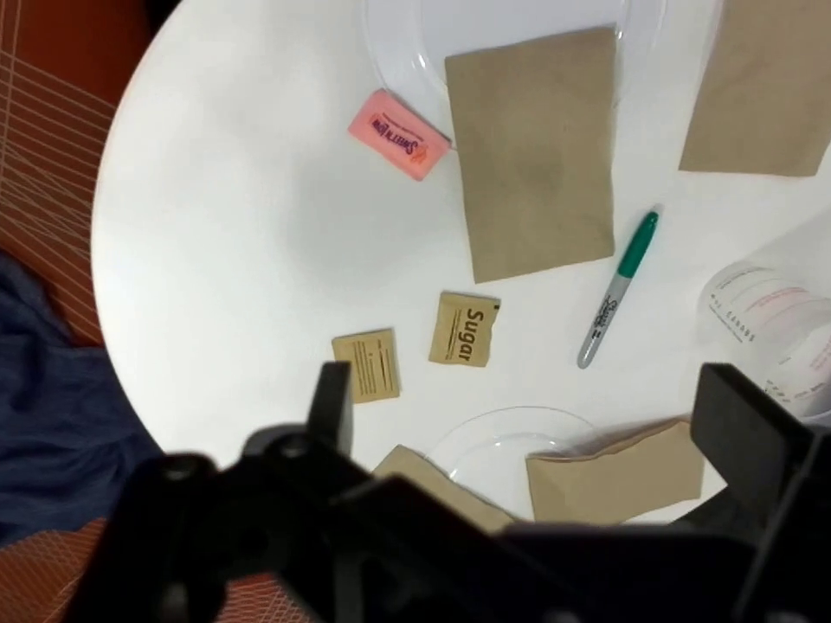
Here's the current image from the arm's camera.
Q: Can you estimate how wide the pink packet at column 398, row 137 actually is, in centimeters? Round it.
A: approx. 3 cm
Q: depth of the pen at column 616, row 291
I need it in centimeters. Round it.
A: approx. 48 cm
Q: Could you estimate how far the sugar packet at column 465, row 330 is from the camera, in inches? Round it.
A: approx. 19 in
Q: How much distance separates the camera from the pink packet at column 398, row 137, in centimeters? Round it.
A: approx. 42 cm
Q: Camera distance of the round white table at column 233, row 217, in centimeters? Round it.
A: approx. 44 cm
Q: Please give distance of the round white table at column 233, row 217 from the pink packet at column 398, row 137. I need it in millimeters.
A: approx. 127 mm
